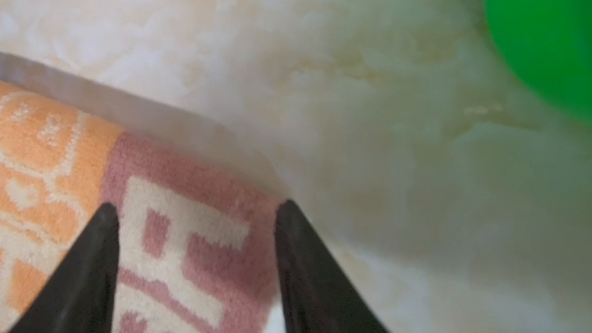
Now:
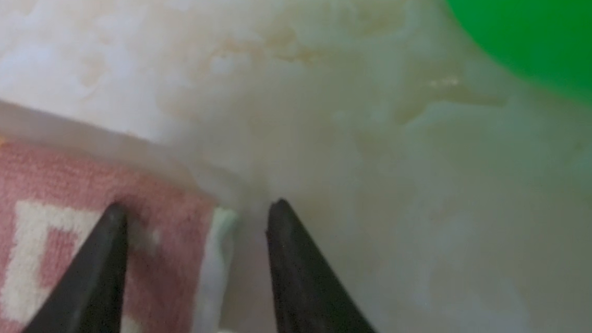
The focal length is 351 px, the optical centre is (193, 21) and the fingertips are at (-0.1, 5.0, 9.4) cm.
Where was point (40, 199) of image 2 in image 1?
[150, 176]
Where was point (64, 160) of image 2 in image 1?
[170, 151]
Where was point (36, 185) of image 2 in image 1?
[150, 163]
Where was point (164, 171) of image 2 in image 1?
[247, 160]
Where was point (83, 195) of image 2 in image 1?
[182, 181]
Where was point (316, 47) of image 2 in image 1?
[380, 69]
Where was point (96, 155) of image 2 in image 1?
[191, 148]
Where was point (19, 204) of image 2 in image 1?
[131, 180]
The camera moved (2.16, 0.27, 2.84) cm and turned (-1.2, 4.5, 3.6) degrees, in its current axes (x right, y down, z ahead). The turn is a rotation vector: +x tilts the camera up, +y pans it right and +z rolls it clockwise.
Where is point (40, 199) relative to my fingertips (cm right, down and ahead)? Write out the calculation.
Same point in image 1: (150, 176)
Lens distortion: small
Corrected for the turn = (150, 176) rotated by (1.2, -4.5, -3.6) degrees = (132, 172)
Shift in x = 132 - 40 = 92 px
Pixels from centre = 132 - 193 = -61 px
Depth = (focal length * move right - pixels from centre * move ahead) / shift = (351 * 2.16 - (-61) * 2.84) / 92 = (758.16 - (-173.24)) / 92 = 931.4 / 92 = 10.1 cm
Right of the camera ≈ -4.4 cm
Down from the camera ≈ 4.8 cm
From the fingertips = (right, down, depth) - fingertips = (-4.4, 4.8, 10.1) - (-0.1, 5.0, 9.4) = (-4.3, -0.2, 0.7) cm
Between the fingers? maybe
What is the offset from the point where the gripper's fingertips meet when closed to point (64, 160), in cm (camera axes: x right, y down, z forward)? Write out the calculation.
Same point in image 1: (170, 151)
Lens distortion: small
Corrected for the turn = (170, 151) rotated by (1.2, -4.5, -3.6) degrees = (150, 146)
Shift in x = 150 - 64 = 86 px
Pixels from centre = 150 - 193 = -43 px
Depth = (focal length * move right - pixels from centre * move ahead) / shift = (351 * 2.16 - (-43) * 2.84) / 86 = (758.16 - (-122.12)) / 86 = 880.28 / 86 = 10.2 cm
Right of the camera ≈ -3.7 cm
Down from the camera ≈ 3.8 cm
From the fingertips = (right, down, depth) - fingertips = (-3.7, 3.8, 10.2) - (-0.1, 5.0, 9.4) = (-3.6, -1.2, 0.8) cm
Between the fingers? maybe
